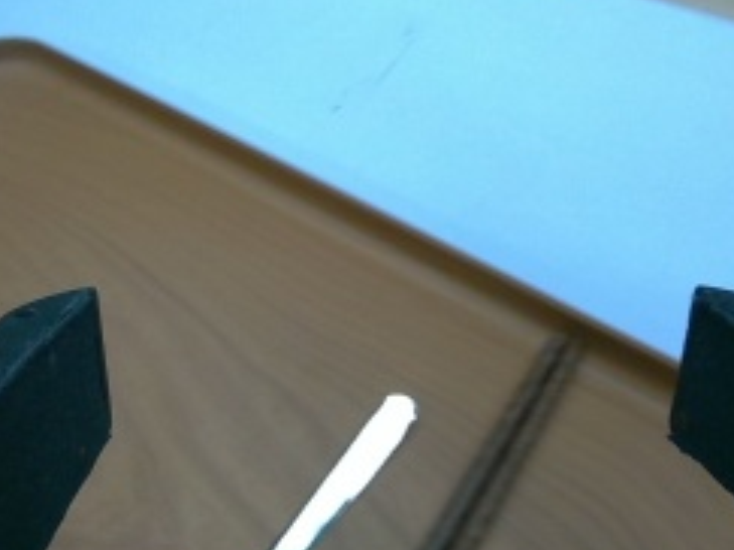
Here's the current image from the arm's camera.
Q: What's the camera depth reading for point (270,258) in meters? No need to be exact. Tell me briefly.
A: About 0.23 metres.
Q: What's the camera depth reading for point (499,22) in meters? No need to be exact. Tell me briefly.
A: About 0.33 metres.
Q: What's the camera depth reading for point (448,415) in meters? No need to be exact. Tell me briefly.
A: About 0.20 metres.
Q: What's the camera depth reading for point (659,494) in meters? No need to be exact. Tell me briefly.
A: About 0.18 metres.
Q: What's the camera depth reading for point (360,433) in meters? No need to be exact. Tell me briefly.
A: About 0.19 metres.
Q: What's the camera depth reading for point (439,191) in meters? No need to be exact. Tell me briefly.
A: About 0.26 metres.
